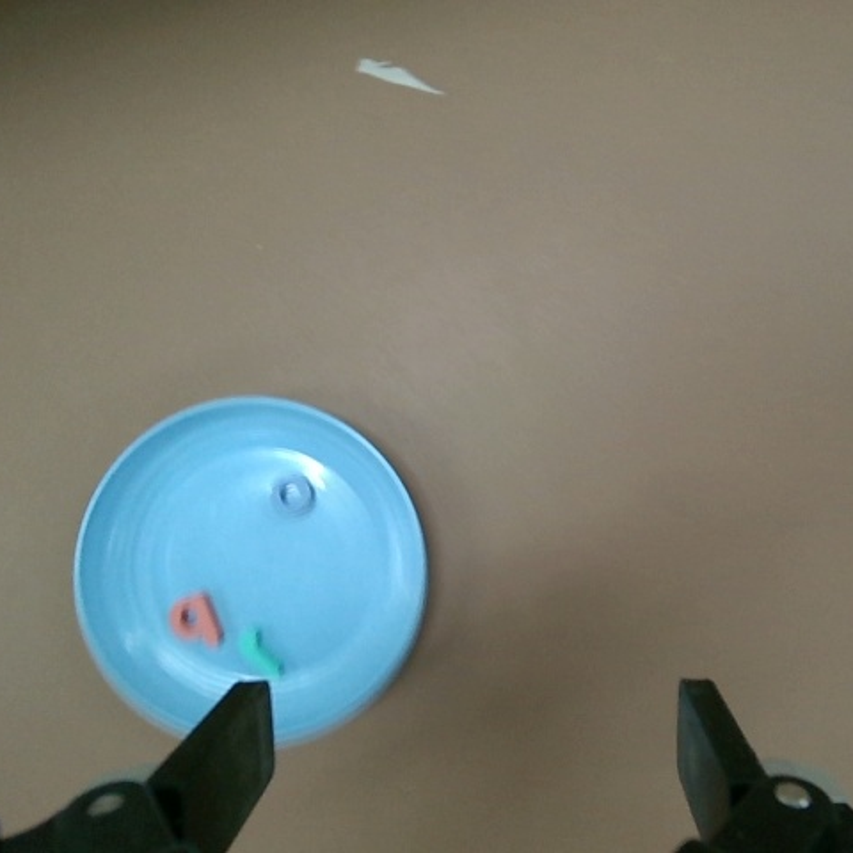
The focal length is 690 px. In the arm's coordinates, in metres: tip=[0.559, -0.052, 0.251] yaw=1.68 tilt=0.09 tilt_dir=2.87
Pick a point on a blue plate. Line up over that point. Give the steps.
Blue plate: pixel (253, 542)
Going straight down, the gripper lands at: (490, 535)
Offset right in the picture ≈ -0.142 m
Offset up in the picture ≈ -0.001 m
Picture right, in the arm's axes = (cos(yaw), sin(yaw)) = (cos(1.68), sin(1.68)) = (-0.109, 0.994)
Picture up, in the arm's axes = (-sin(yaw), cos(yaw)) = (-0.994, -0.109)
Move = offset right * picture right + offset up * picture up = -0.142 * (-0.109, 0.994) + (-0.001) * (-0.994, -0.109) = (0.016, -0.141) m
Goal = tip + move = (0.559, -0.052) + (0.016, -0.141) = (0.575, -0.193) m
Distance to move = sqrt(0.016^2 + (-0.141)^2) = 0.142 m
Lined up already (within 0.02 m)? 0.142 >= 0.02, so no
